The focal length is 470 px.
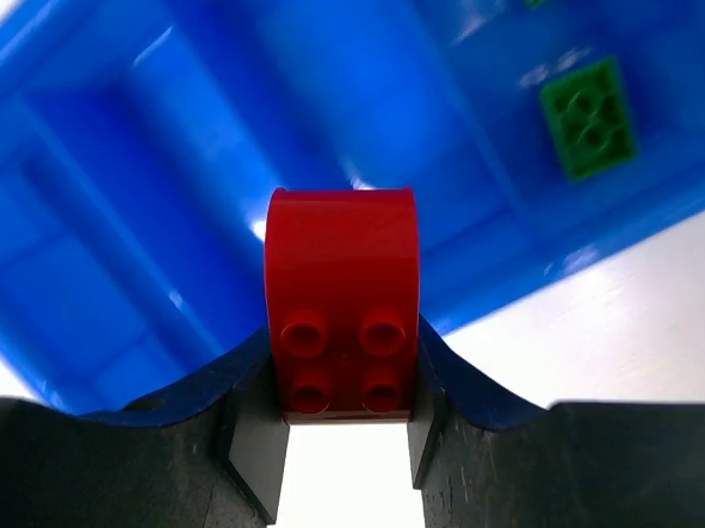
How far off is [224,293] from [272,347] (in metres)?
0.18

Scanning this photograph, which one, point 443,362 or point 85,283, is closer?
point 443,362

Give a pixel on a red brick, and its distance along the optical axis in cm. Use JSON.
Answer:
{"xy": [341, 283], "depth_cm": 9.9}

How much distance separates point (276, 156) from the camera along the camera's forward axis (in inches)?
8.54

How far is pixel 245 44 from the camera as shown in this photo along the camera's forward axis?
24.4 centimetres

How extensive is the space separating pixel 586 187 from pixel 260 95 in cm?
16.7

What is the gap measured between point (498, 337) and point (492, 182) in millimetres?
97

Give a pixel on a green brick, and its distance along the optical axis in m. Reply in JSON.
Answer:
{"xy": [588, 118], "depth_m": 0.208}

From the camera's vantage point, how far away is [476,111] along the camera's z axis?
0.774ft

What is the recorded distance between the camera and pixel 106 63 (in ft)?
0.78

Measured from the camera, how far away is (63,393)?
253mm

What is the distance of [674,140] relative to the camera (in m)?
0.20

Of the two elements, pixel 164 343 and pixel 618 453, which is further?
pixel 164 343

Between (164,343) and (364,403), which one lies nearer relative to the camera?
(364,403)

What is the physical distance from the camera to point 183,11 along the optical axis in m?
0.20

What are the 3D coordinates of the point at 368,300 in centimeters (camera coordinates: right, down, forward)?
(0.3, 0.8, 10.0)

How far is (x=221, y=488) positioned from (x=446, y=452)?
3.8 cm

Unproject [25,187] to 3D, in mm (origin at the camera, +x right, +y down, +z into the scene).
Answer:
(-201, -47, 291)

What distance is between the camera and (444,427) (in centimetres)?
6.7
